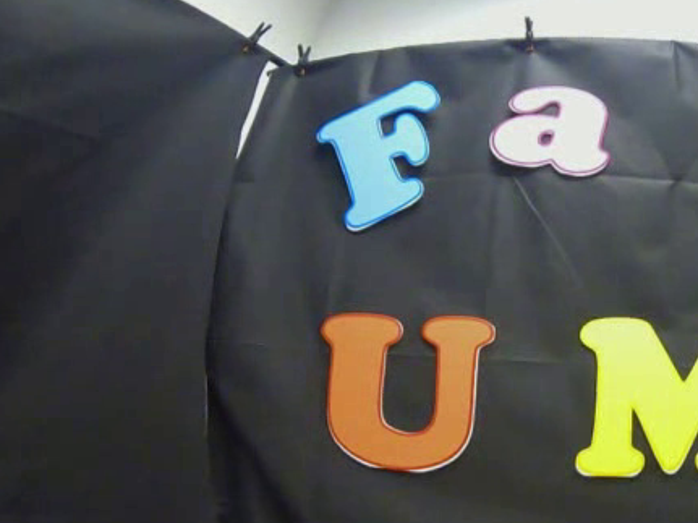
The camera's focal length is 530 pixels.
Input: Estimate, in the real 3D scene, the distance from point x=266, y=382 to point x=438, y=161. Give it in mm.
Output: about 534 mm
Input: camera to point x=501, y=78 distance pls
Give it in mm.
Output: about 958 mm
Input: Camera-to-point x=476, y=128 range? Give it in mm.
Output: about 927 mm
Input: How far is point x=438, y=161 from me, looking through this camera? Give it in mm.
Output: about 929 mm
Input: How far from the camera would you say point x=212, y=298 is? Give it in mm.
Output: about 989 mm
Input: Camera distance of point x=611, y=59? Give it in mm.
Output: about 892 mm
